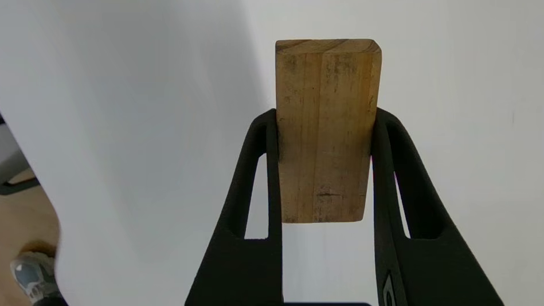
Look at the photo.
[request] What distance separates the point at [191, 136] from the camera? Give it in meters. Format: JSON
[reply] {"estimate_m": 0.346}
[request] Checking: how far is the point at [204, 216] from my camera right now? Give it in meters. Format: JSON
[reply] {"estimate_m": 0.374}
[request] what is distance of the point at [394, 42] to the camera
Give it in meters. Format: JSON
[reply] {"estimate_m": 0.352}
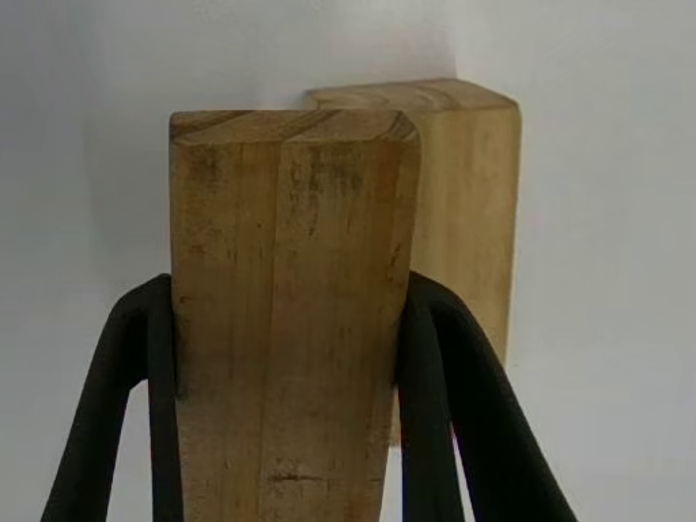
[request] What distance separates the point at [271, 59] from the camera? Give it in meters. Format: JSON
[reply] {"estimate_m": 0.226}
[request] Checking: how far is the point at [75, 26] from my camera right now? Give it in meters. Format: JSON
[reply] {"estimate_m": 0.210}
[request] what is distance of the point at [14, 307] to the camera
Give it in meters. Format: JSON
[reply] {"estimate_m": 0.222}
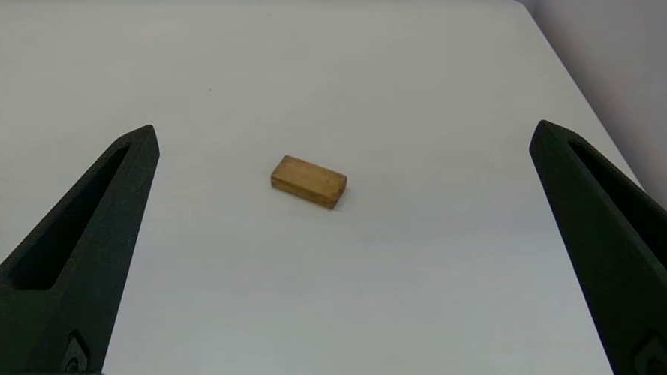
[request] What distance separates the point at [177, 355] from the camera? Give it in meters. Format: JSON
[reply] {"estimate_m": 0.333}
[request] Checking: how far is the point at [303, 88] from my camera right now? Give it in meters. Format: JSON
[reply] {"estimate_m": 0.566}
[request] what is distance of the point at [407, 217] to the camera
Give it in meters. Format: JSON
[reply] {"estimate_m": 0.431}
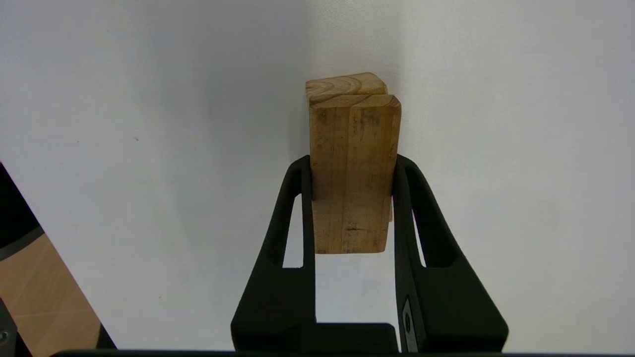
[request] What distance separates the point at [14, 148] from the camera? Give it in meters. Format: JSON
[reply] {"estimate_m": 0.132}
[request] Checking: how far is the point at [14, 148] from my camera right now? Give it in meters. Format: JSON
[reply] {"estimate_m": 0.132}
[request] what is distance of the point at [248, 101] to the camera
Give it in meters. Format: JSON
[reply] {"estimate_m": 0.132}
